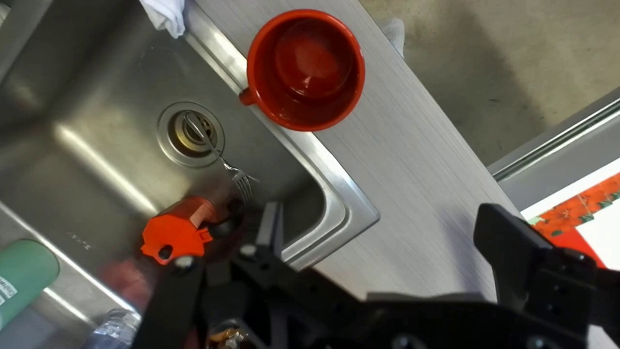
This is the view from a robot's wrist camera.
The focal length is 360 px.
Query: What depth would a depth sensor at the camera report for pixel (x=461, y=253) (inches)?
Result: That's 16.0 inches.
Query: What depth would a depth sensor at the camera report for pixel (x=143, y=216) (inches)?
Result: That's 25.3 inches.
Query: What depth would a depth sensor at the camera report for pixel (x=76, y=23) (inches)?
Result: That's 16.5 inches.
